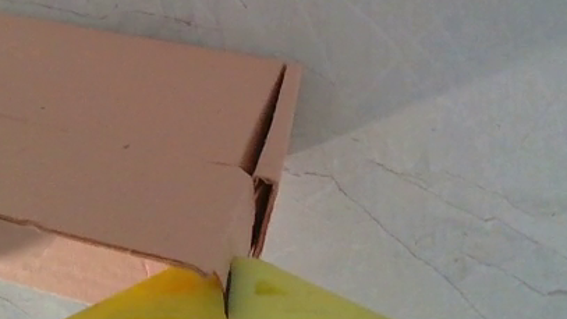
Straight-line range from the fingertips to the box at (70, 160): 0.04 metres.
